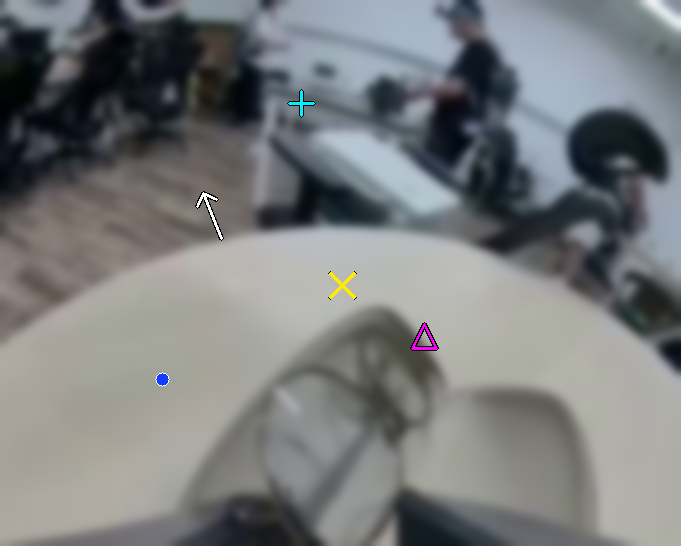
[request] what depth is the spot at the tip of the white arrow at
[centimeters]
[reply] The camera is 196.3 cm from the spot at the tip of the white arrow.
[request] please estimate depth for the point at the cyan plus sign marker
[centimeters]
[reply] Somewhere near 156.7 cm.
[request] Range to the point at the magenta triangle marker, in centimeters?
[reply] 24.2 cm, roughly.
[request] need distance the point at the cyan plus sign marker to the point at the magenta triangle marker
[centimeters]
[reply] Close to 164.8 cm.
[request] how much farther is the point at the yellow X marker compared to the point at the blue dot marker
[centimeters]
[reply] 11.7 cm, approximately.
